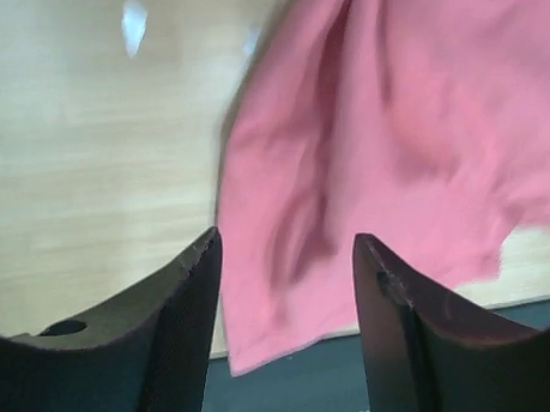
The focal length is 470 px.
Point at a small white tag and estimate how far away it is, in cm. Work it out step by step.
Location: (136, 16)
Opposite edges: (130, 56), (136, 0)
Size in the image = √((136 − 130)² + (56 − 0)²) = 56 px
Physical size ≈ 2.2 cm
Depth = focal length × physical size ÷ size in the image = 470 × 2.2 ÷ 56 = 18.5 cm
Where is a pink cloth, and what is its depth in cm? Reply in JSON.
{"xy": [482, 29], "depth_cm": 21.9}
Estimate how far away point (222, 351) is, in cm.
31.7
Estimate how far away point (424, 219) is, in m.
0.283
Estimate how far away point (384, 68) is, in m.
0.220
